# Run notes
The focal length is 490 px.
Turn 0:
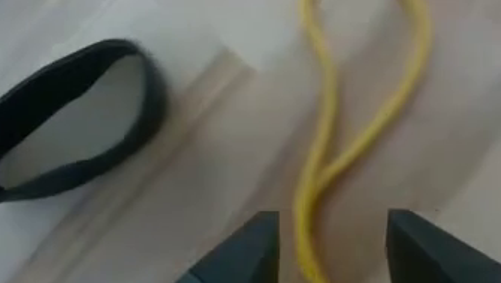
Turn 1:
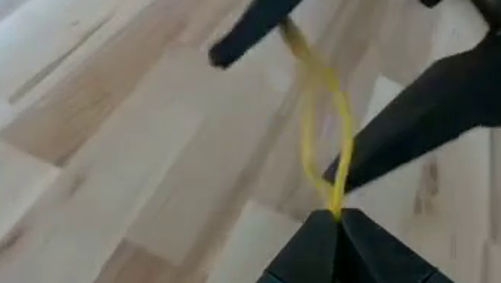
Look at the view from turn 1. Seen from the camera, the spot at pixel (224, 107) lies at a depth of 0.294 metres.
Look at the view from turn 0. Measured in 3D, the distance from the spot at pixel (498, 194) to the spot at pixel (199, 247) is 0.076 metres.
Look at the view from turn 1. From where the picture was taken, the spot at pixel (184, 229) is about 0.237 metres away.
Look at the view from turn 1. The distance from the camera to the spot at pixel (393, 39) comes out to 0.376 metres.
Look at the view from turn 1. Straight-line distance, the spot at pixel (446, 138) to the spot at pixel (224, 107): 0.187 metres.
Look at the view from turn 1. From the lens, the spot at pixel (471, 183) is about 0.295 metres away.
